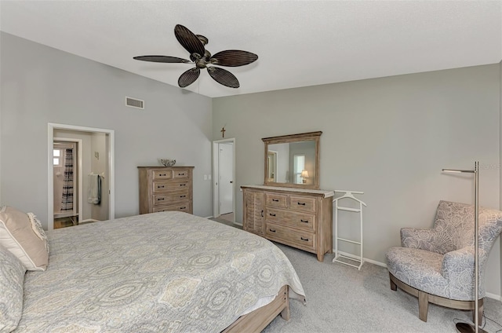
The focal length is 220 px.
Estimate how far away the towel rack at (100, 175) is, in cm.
507.2
